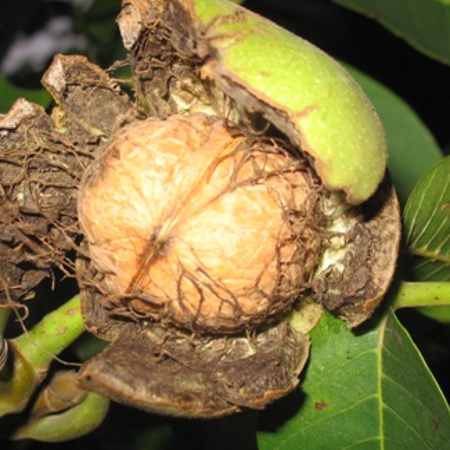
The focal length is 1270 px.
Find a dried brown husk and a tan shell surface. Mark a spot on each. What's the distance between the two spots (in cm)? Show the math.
Dried brown husk: at (17, 180), depth ~ 18.7 cm
Tan shell surface: at (197, 225), depth ~ 17.4 cm
Offset across the image ~ 2.7 cm
Depth offset = 18.7 - 17.4 = 1.3 cm
Straight-line distance = sqrt(offset across the image**2 + depth offset**2) = sqrt(2.7**2 + 1.3**2) = 3.0 cm
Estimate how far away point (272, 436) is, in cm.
18.5
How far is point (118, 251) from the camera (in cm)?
17.6
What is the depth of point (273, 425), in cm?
18.5
